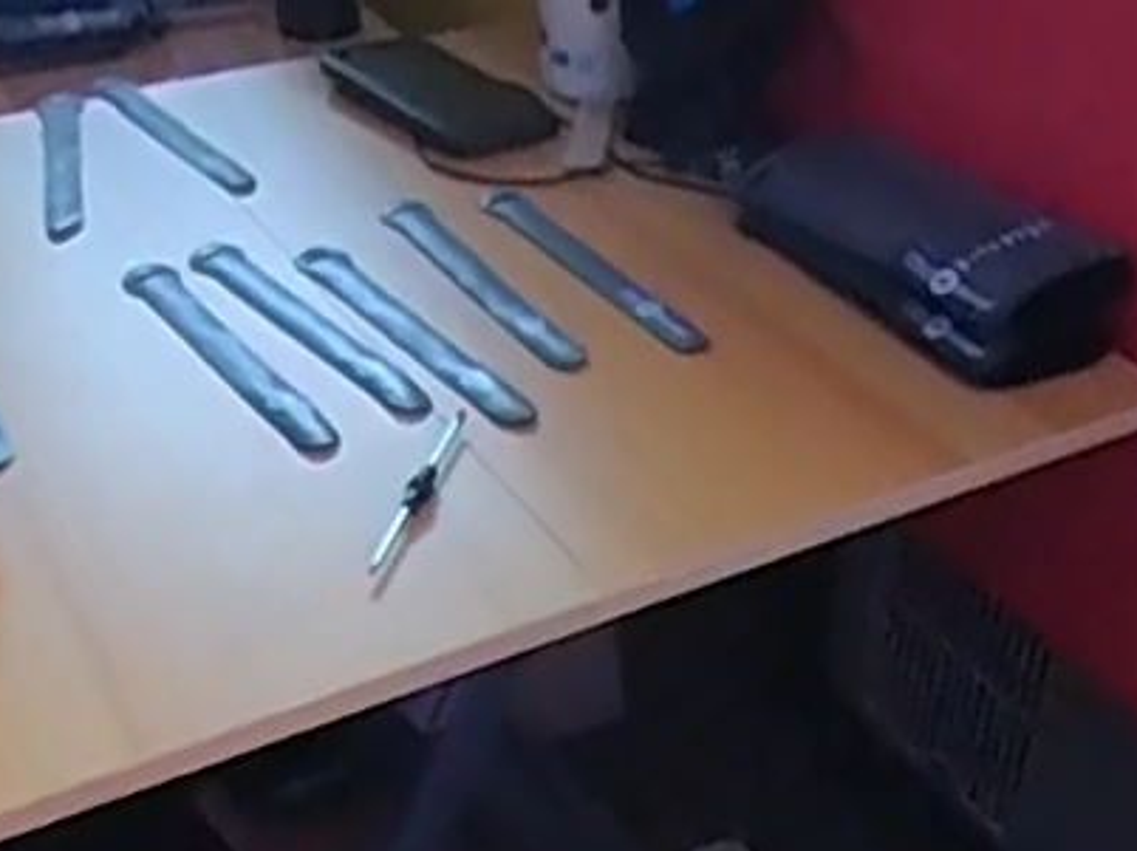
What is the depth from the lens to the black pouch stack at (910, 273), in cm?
81.3
